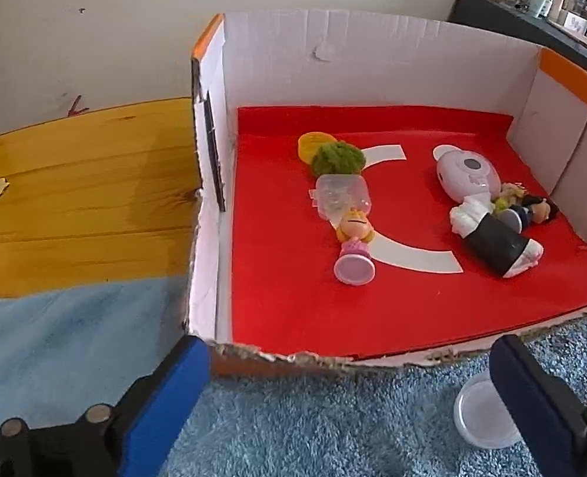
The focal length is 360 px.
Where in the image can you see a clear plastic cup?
(340, 197)

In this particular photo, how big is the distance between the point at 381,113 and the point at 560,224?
6.89 inches

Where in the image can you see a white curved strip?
(407,253)

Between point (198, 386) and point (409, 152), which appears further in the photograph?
point (409, 152)

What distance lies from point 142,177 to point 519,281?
28.7cm

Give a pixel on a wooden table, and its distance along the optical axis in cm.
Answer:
(54, 183), 27.6 cm

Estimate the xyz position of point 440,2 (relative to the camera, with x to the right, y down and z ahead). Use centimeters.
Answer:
(49.6, -86.1, 101.7)

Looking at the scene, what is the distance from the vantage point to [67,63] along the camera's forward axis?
39.19 inches

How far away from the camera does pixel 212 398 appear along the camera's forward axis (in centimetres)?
15.7

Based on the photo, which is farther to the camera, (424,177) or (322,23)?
(424,177)

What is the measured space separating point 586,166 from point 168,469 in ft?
1.11

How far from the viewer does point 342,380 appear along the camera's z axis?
0.16m

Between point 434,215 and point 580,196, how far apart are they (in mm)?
131

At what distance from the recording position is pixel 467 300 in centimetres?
18.4

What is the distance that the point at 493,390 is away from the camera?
150 millimetres

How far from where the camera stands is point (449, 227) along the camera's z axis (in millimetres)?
227

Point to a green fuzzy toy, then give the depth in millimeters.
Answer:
[340, 159], 239 millimeters

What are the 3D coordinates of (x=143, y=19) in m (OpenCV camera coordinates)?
(-0.522, -0.703, 0.956)

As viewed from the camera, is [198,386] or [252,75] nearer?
[198,386]

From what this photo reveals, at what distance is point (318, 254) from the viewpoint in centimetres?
21.1

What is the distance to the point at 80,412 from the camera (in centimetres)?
14.7

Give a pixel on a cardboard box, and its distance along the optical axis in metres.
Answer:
(325, 65), 0.257 metres

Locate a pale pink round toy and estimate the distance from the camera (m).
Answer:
(466, 174), 0.232 m
